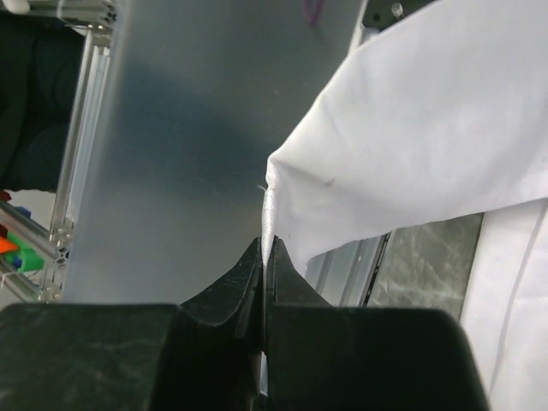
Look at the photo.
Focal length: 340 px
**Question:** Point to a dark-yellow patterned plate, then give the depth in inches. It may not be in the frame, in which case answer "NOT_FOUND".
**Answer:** NOT_FOUND

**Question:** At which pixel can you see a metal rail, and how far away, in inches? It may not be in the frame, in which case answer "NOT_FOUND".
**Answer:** [348, 265], 13.5 inches

